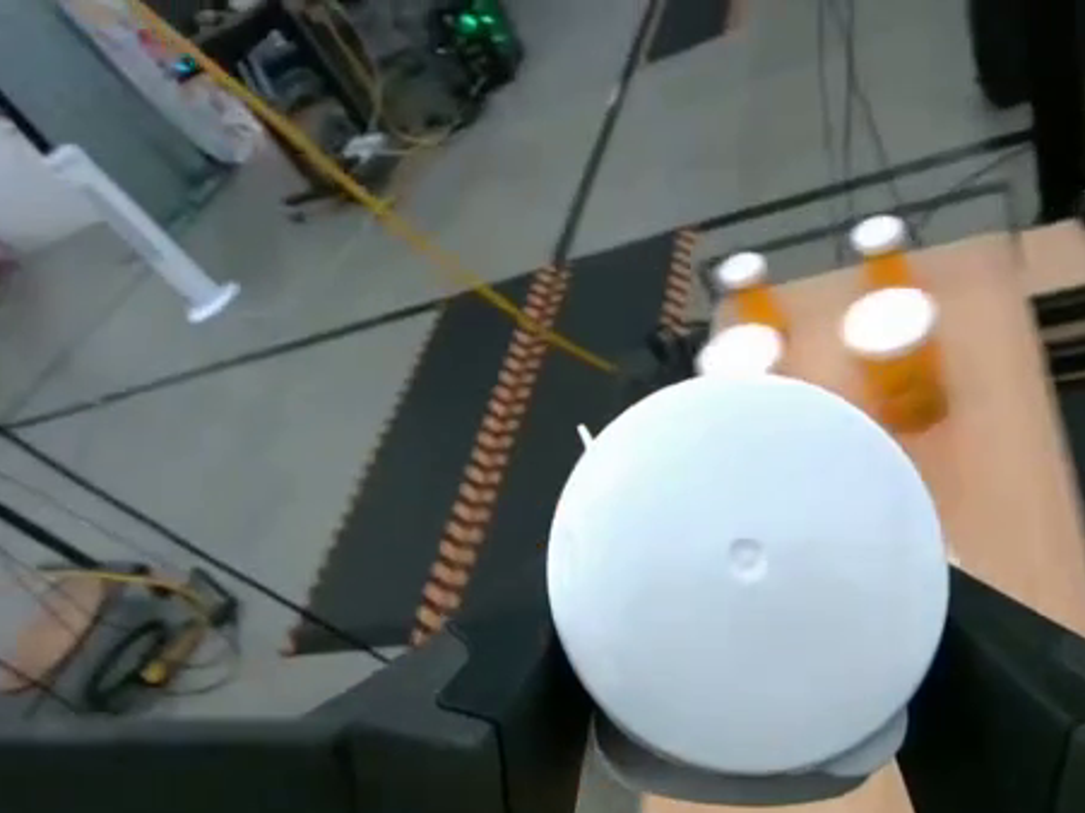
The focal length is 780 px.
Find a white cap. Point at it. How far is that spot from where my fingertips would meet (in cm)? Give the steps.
Where the fingertips would meet: at (730, 577), depth ≈ 11.0 cm
White cap: at (888, 321), depth ≈ 38.5 cm
Forward = object depth - fingertip depth = 38.5 - 11.0 = 27.5 cm
Right of the fingertips ≈ 10.4 cm
Down from the fingertips ≈ -7.9 cm
Total distance = sqrt(forward^2 + right^2 + down^2) = sqrt(27.5^2 + 10.4^2 + (-7.9)^2) = 30.4 cm
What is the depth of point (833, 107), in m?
2.730
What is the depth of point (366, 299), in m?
3.326
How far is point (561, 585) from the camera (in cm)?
7.9
